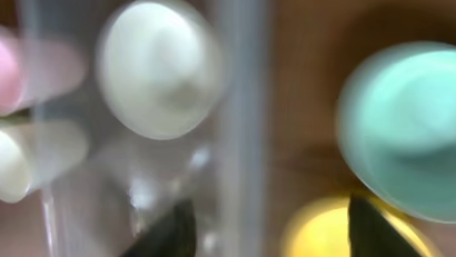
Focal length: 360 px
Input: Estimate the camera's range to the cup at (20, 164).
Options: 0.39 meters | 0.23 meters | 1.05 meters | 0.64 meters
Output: 0.39 meters
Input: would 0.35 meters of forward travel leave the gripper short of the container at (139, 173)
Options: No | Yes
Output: No
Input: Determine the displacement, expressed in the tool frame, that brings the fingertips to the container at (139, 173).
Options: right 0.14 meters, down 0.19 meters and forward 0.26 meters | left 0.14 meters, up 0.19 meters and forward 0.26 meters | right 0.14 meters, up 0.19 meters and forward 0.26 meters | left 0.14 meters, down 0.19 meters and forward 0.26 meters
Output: left 0.14 meters, down 0.19 meters and forward 0.26 meters
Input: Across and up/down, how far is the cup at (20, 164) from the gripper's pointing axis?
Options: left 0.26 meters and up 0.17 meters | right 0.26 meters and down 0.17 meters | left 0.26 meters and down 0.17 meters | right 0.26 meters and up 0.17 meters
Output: left 0.26 meters and down 0.17 meters
